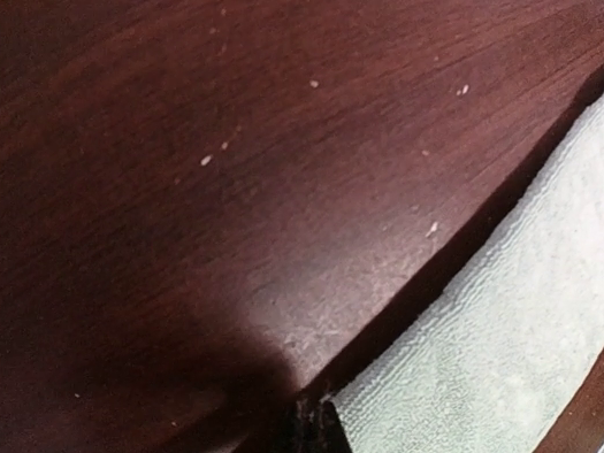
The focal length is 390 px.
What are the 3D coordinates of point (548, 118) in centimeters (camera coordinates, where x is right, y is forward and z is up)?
(10.2, 13.4, 4.4)

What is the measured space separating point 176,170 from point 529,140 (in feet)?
0.416

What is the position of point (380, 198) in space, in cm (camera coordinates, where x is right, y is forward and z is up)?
(2.2, 10.5, 0.8)

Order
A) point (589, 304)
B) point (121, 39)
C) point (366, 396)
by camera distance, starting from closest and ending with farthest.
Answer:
point (121, 39), point (366, 396), point (589, 304)

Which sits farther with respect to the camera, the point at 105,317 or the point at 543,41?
the point at 543,41

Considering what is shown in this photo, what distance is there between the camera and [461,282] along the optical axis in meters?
0.117

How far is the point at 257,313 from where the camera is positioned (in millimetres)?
95

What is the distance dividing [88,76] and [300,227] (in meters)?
0.063

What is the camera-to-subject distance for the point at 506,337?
128 mm

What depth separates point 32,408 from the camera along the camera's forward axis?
0.075m

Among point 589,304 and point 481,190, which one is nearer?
point 481,190

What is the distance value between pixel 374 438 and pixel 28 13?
14.9cm

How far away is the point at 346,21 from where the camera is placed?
0.316 ft

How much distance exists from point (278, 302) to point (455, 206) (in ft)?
0.208

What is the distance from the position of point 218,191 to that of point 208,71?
0.094 feet

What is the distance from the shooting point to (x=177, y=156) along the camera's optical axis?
84mm

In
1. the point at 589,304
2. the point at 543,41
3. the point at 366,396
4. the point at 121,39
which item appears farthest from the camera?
the point at 589,304

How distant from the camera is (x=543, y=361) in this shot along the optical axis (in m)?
0.141

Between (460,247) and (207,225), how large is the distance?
3.17 inches

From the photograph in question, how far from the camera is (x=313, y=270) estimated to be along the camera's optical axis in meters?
0.100

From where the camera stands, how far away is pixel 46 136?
0.072 meters

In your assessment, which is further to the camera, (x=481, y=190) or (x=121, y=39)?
(x=481, y=190)

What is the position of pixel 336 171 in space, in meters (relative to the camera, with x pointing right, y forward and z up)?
(0.009, 0.100, 0.014)
